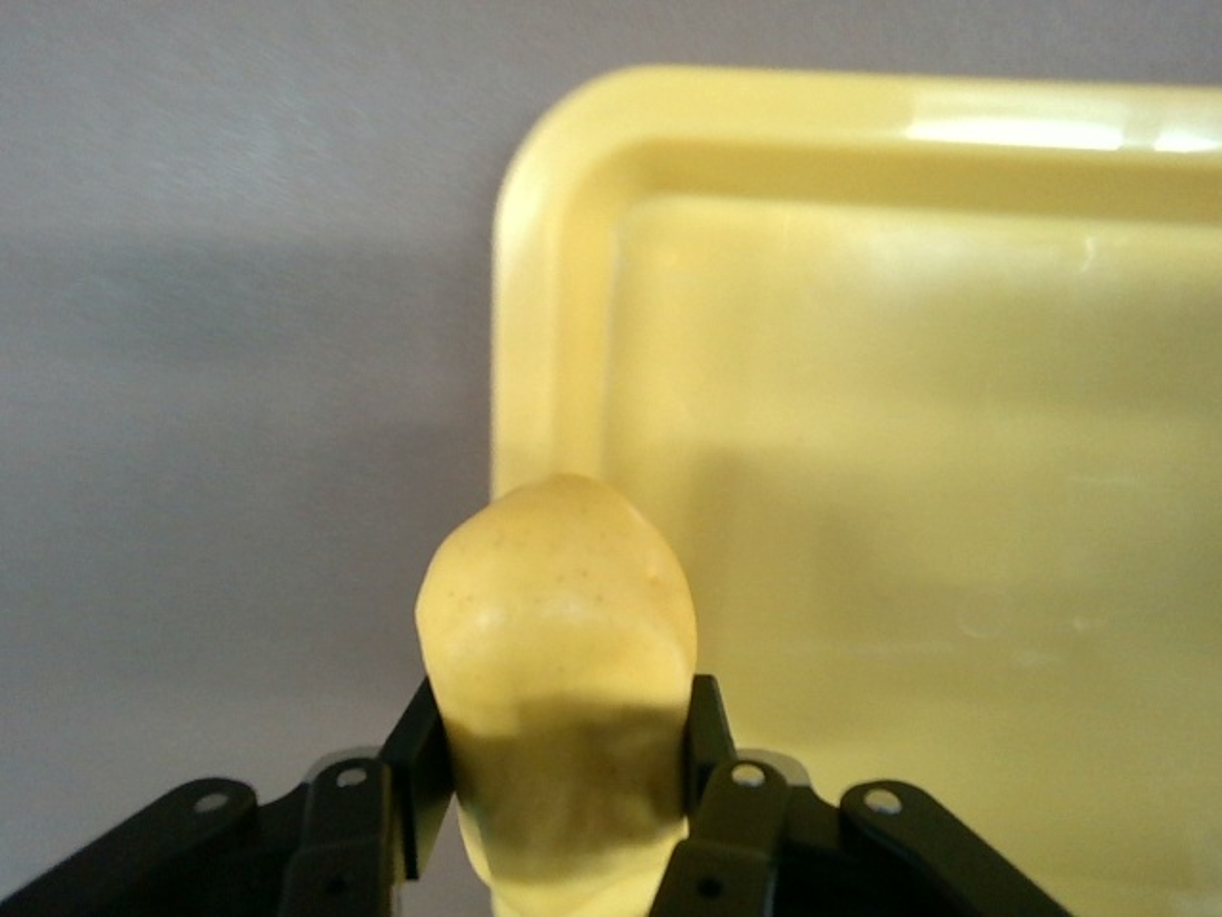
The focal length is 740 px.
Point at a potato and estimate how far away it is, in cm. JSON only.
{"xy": [556, 669], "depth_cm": 12.4}
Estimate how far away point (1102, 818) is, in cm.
23.3
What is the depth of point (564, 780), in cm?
13.1
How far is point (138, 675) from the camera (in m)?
0.262
